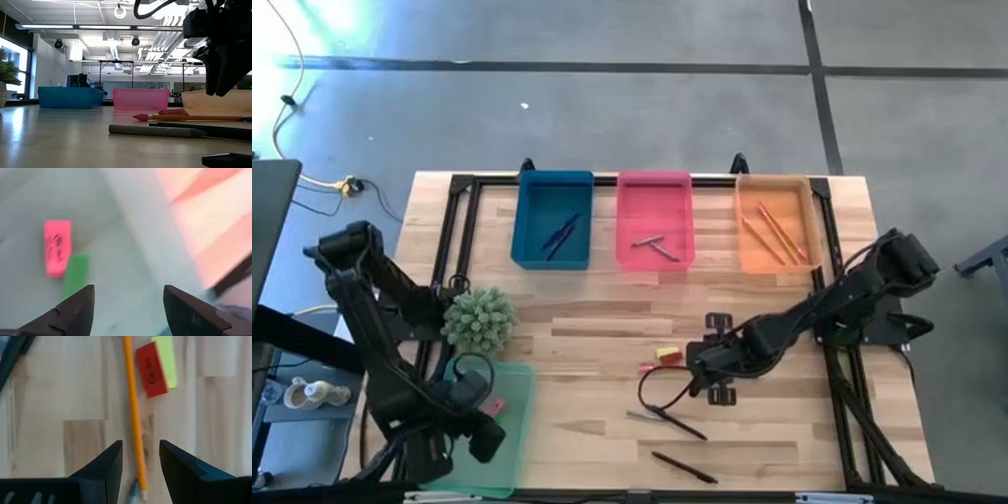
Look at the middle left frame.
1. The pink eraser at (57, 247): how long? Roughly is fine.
0.06 m
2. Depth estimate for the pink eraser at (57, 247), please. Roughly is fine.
0.17 m
